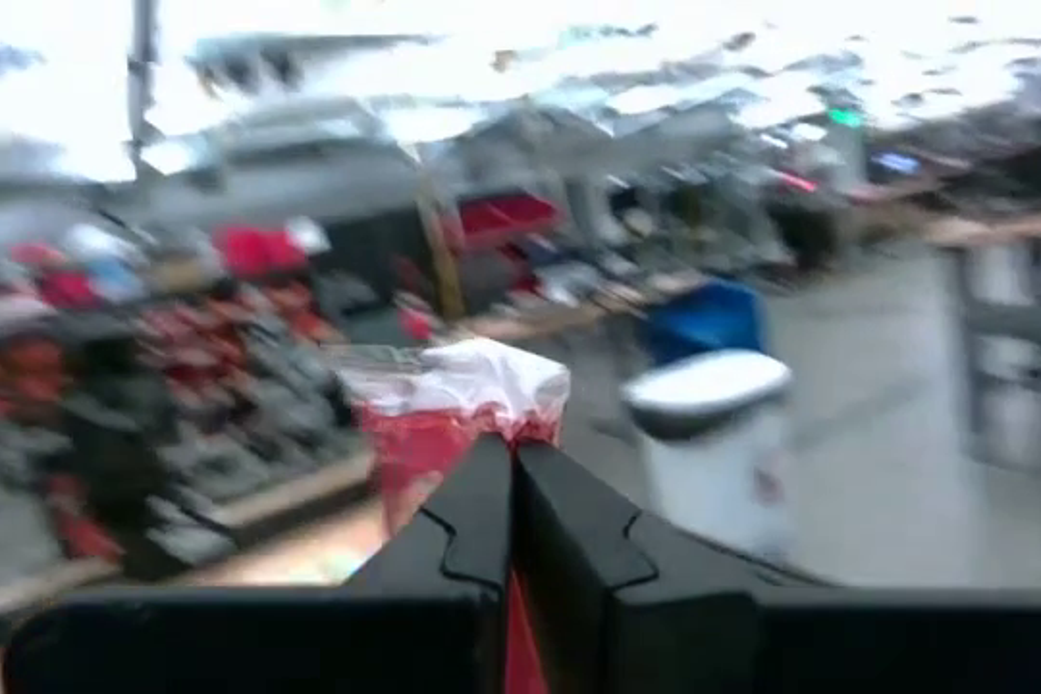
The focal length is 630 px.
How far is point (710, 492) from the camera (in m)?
1.663
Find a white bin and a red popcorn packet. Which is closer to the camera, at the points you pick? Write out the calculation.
White bin: at (702, 403), depth: about 159.1 cm
Red popcorn packet: at (467, 388), depth: about 11.3 cm
Depths: 11.3 < 159.1
Answer: red popcorn packet
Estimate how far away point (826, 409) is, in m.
2.933
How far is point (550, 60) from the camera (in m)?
5.074
